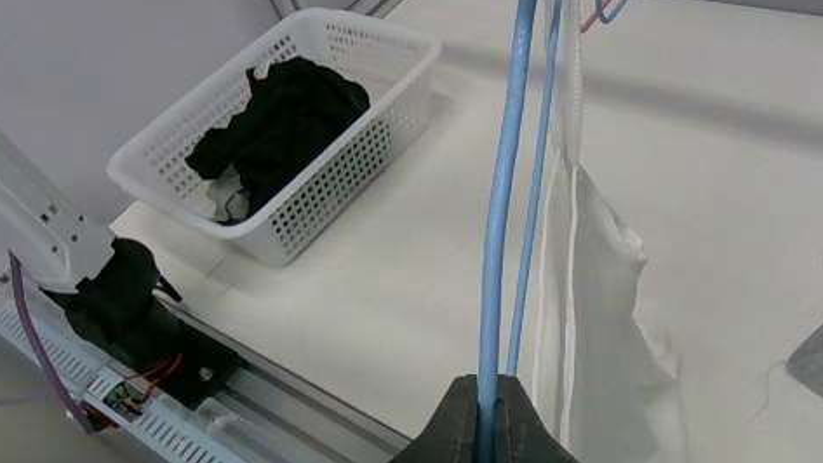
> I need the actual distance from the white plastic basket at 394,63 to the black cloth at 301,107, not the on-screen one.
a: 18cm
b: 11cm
a
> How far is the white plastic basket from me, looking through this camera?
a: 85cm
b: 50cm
a
